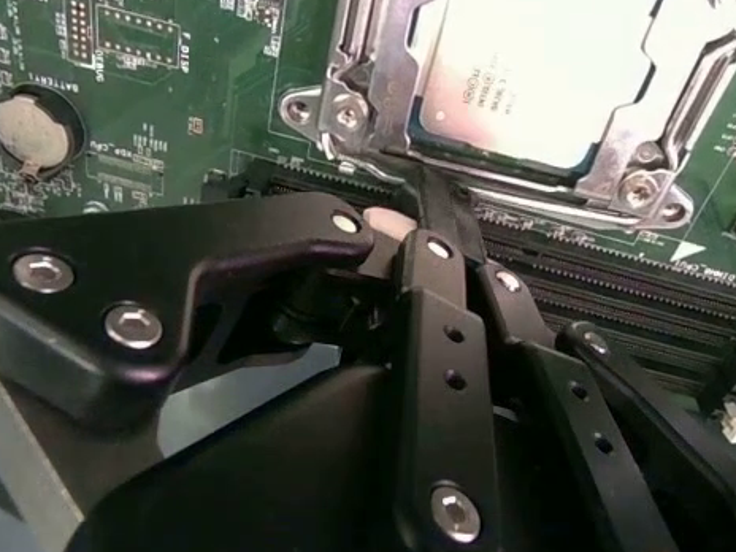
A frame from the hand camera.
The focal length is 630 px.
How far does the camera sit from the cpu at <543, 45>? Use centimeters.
12.6
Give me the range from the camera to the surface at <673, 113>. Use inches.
5.3
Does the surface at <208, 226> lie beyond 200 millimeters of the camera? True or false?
false
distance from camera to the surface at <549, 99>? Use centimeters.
13.3
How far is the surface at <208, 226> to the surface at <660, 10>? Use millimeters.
97
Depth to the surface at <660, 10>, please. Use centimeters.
11.9
